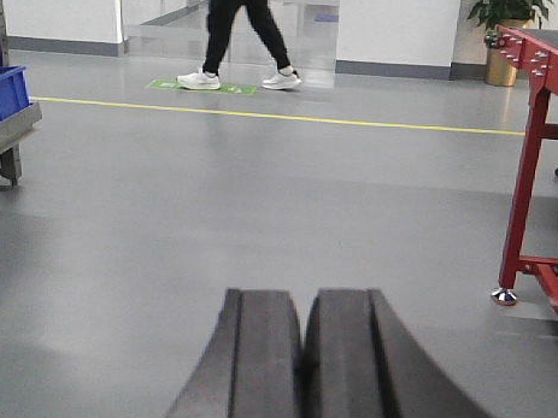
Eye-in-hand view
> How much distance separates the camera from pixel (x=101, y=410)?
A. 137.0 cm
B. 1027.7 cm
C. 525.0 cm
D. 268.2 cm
A
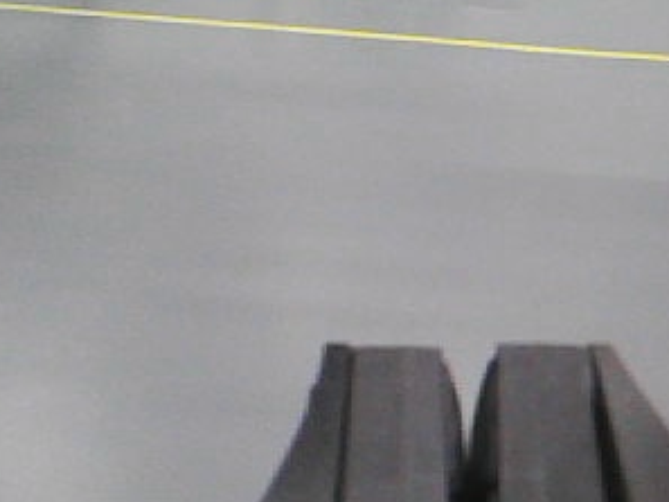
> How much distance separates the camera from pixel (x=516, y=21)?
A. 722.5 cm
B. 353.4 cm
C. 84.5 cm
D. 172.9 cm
B
